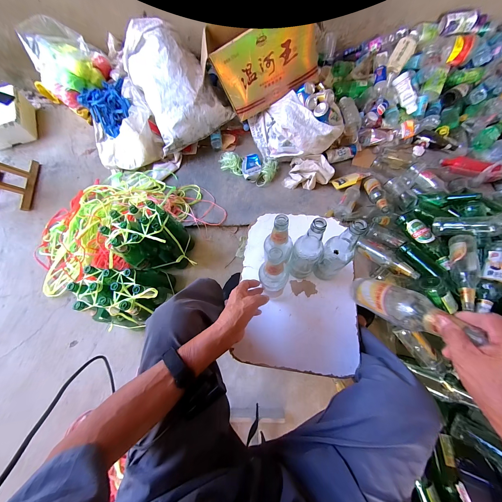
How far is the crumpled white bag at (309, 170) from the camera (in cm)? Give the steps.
Edge pixels: (284, 178), (334, 173)
Physical size: about 24.5 cm
Size in the image = sqrt((334 - 284)^2 + (178 - 173)^2) = 50 px
Focal length: about 210 px
Distance from the camera = focal length * physical size / size in the image = 210 * 24.5 / 50 = 102.9 cm
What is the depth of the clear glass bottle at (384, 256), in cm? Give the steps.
Edge pixels: (358, 240), (418, 278)
Physical size: about 27.9 cm
Size in the image = sqrt((418 - 358)^2 + (278 - 240)^2) = 71 px
Distance from the camera = focal length * physical size / size in the image = 210 * 27.9 / 71 = 82.5 cm
